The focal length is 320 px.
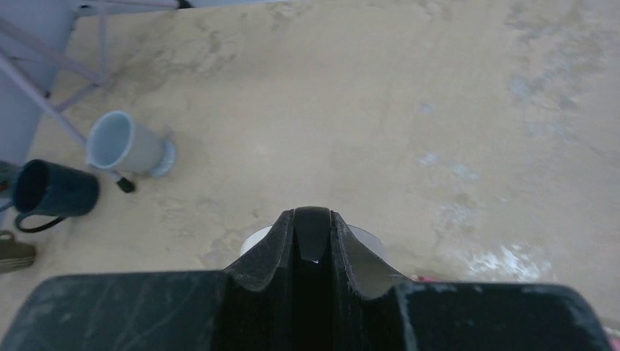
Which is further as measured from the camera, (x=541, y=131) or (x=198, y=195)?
(x=198, y=195)

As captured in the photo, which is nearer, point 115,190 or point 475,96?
point 475,96

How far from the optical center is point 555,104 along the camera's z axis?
1.188 ft

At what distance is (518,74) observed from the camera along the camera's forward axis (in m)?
0.38

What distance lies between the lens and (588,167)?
33.9 cm

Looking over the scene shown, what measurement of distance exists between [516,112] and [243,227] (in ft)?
1.25

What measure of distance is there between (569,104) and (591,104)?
21mm

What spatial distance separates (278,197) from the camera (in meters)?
0.45

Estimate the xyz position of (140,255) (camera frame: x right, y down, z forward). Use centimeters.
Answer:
(-28.1, 12.1, 50.4)

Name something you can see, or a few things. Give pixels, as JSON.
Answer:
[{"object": "light blue cup", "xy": [121, 146]}]

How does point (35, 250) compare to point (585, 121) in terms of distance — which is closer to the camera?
point (585, 121)

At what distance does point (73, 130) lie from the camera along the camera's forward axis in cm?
47.7

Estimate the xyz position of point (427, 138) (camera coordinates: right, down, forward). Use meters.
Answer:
(0.141, -0.052, 0.401)

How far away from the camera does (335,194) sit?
42.3 centimetres

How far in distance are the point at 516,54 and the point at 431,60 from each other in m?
0.10

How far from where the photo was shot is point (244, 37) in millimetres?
535

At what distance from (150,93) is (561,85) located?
24.69 inches

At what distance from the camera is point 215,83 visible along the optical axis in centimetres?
53.2
